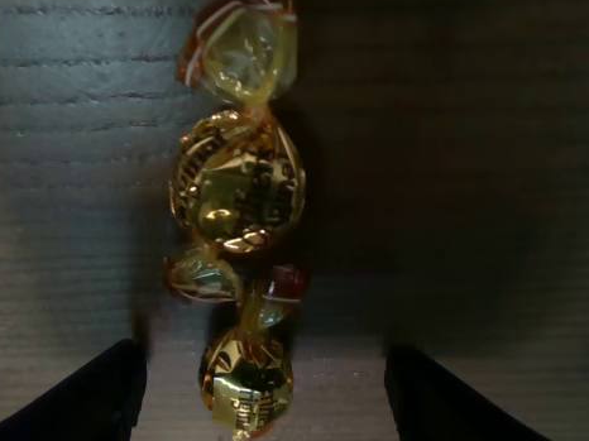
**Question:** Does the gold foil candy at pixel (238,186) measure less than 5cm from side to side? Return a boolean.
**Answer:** True

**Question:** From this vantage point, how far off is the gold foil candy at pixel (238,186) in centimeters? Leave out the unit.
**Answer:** 6.5

